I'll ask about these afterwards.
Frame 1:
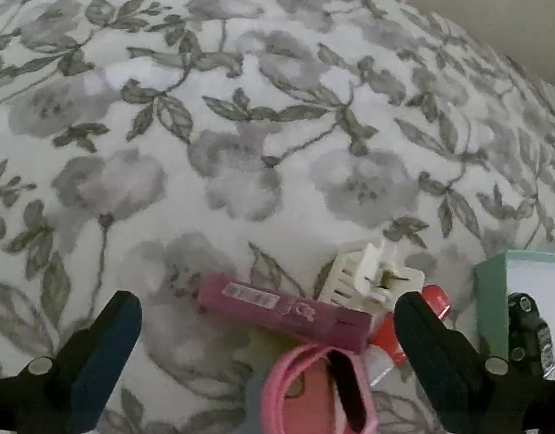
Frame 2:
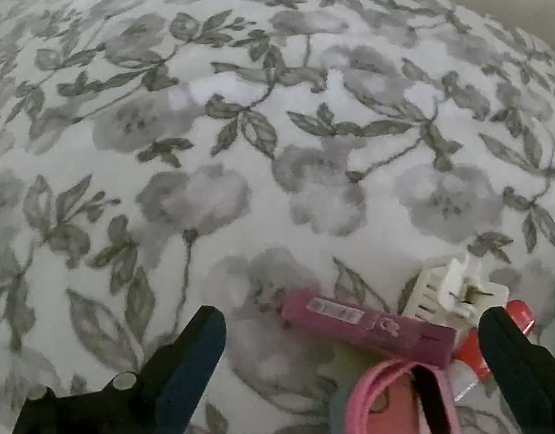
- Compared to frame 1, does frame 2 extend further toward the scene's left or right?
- Left
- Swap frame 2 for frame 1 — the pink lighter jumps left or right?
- Left
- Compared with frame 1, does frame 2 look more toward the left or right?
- Left
